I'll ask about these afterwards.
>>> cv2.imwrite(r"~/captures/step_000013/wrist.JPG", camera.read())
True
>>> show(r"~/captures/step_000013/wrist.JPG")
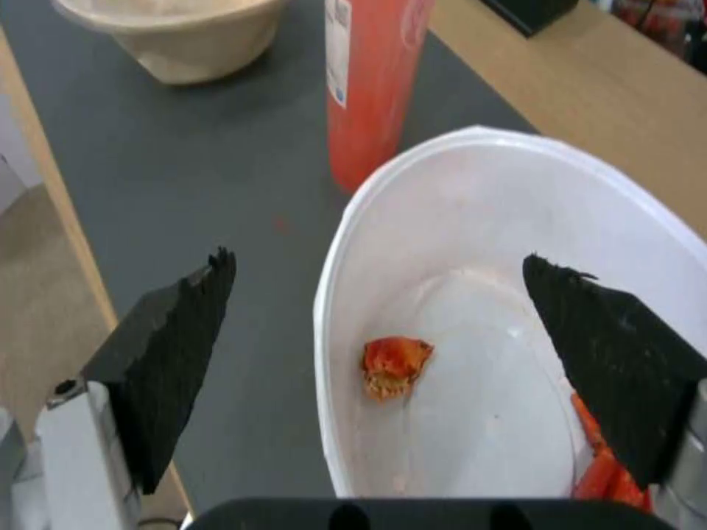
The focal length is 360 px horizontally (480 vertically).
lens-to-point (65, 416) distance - 64 millimeters
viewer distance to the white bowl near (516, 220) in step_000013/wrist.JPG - 253 millimeters
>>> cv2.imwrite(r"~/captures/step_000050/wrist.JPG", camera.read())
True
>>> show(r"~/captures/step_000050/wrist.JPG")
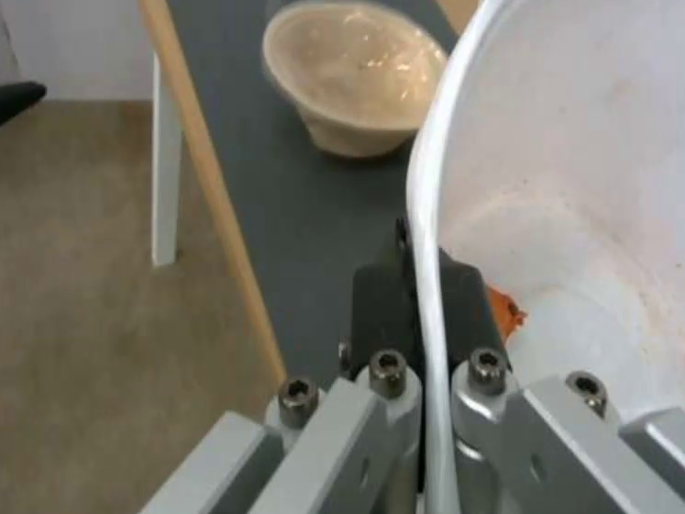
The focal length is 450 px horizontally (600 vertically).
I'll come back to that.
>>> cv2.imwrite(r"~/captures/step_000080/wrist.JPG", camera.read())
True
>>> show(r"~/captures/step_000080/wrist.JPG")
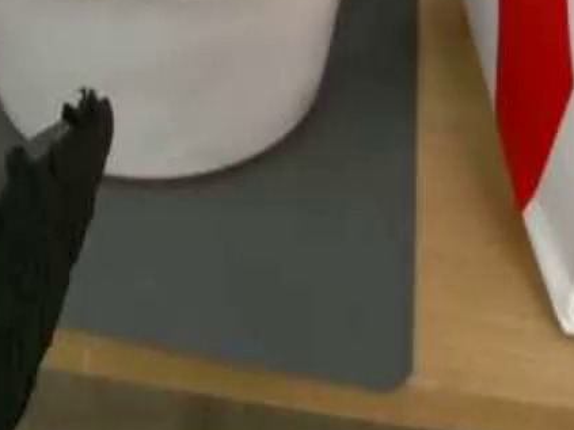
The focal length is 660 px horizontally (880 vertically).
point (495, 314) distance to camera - 311 millimeters
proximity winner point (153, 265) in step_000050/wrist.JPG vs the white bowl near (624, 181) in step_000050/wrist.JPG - the white bowl near (624, 181) in step_000050/wrist.JPG
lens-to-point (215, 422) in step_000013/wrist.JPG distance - 226 millimeters
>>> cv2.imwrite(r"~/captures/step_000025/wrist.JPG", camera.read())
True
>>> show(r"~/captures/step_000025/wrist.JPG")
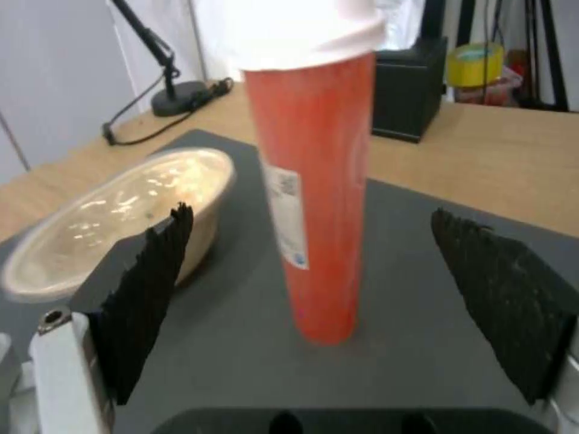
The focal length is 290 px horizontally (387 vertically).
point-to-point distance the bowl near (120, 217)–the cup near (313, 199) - 263 millimeters
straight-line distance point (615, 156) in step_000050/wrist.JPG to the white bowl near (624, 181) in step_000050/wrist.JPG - 11 millimeters
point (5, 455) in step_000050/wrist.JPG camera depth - 897 millimeters
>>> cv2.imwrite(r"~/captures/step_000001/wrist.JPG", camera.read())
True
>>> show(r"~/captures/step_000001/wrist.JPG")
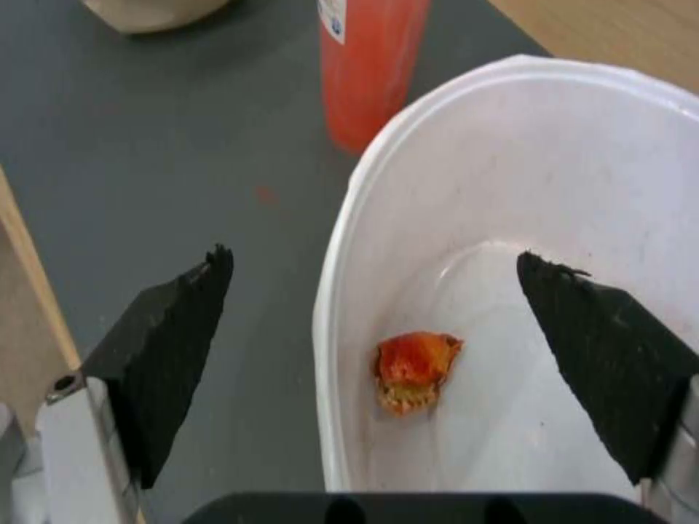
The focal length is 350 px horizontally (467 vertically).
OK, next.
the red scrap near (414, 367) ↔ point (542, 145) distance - 114 millimeters
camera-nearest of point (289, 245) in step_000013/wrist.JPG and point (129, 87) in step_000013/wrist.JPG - point (289, 245) in step_000013/wrist.JPG
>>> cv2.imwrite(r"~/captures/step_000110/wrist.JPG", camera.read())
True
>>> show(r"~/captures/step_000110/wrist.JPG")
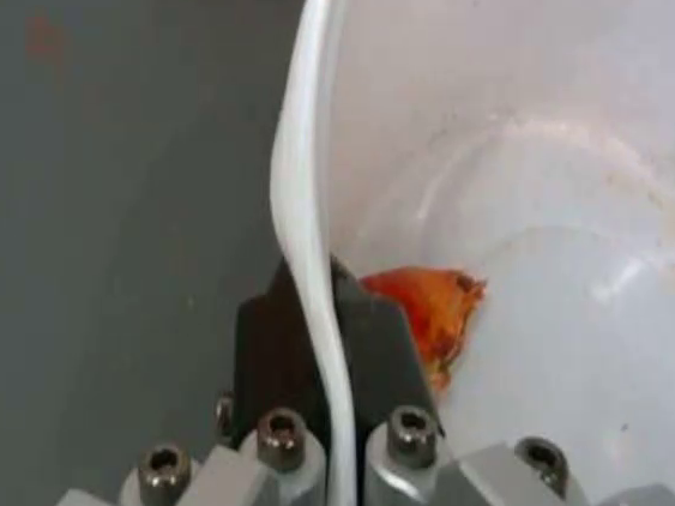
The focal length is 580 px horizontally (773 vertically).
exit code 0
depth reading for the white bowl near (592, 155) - 202 millimeters
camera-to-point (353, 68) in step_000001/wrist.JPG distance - 210 millimeters
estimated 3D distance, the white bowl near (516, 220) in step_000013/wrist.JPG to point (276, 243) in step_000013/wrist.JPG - 180 millimeters
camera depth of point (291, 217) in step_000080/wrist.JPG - 342 millimeters
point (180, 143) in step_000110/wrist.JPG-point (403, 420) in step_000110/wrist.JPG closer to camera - point (403, 420) in step_000110/wrist.JPG
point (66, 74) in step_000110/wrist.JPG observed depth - 188 millimeters
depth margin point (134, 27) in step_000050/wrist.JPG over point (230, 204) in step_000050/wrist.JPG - 788 millimeters
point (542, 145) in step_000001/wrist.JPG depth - 191 millimeters
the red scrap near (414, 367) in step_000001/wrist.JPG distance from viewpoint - 178 millimeters
